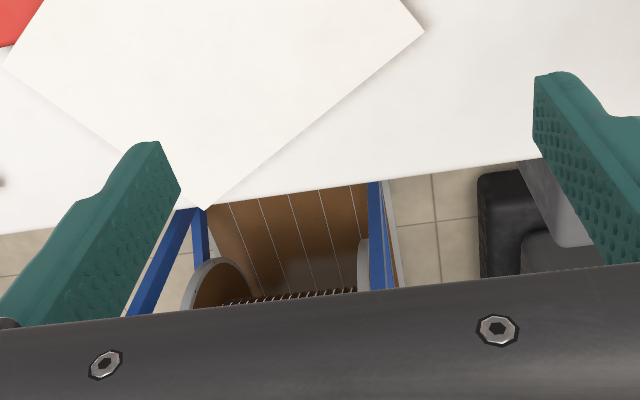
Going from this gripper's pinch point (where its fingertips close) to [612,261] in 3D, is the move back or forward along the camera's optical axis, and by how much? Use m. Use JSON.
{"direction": "back", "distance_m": 0.051}

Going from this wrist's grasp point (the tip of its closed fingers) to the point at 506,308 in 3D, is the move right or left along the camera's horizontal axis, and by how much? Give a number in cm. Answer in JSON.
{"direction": "right", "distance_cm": 1.6}

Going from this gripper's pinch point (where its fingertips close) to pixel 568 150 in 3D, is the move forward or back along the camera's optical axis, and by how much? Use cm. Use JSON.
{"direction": "back", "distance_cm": 3.5}

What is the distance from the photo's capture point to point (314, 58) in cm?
52.0

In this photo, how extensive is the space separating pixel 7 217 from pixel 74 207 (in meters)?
0.677

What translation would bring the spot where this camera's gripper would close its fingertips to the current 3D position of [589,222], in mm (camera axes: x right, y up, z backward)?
(53, -24, 42)

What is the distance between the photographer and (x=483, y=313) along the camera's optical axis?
2.37 inches

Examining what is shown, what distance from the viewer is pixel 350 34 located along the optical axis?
501 millimetres

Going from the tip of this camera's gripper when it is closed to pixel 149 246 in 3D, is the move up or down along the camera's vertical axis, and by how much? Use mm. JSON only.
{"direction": "down", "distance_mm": 32}

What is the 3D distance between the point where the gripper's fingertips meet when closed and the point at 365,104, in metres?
0.424

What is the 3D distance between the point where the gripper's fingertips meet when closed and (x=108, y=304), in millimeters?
79

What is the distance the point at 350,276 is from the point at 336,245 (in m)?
0.133

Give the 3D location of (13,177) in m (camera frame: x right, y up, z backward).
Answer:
(-0.402, 0.030, -0.653)

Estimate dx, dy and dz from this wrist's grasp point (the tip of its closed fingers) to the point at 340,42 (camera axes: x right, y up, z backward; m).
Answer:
(0.015, 0.142, -0.356)

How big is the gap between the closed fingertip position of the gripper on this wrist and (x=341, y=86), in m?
0.401

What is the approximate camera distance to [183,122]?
0.577 metres

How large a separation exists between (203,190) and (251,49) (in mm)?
206

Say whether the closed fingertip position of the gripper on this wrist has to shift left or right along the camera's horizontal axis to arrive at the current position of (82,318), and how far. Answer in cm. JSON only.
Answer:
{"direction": "left", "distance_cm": 5.8}

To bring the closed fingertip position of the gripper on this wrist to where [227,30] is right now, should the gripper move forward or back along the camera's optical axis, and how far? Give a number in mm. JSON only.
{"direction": "forward", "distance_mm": 353}

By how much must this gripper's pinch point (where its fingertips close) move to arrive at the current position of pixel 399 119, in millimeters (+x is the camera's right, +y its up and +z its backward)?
(85, 74, -421)
